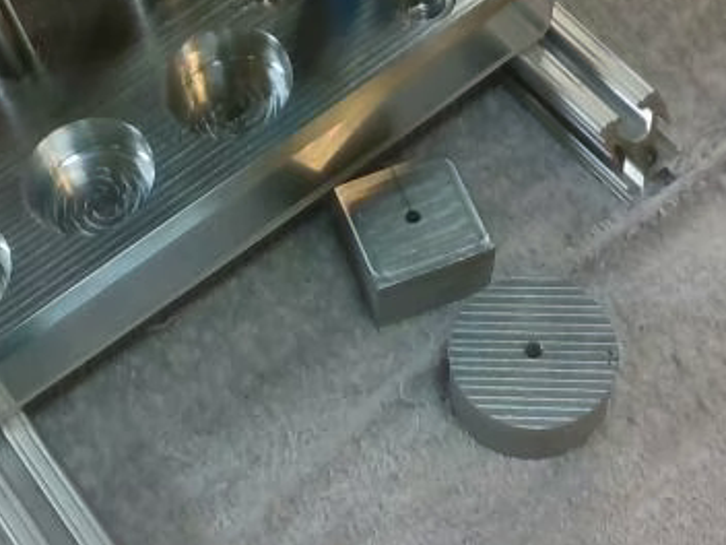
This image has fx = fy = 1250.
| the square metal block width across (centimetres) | 4.2 |
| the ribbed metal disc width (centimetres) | 4.9 |
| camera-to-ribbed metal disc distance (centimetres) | 37.0 |
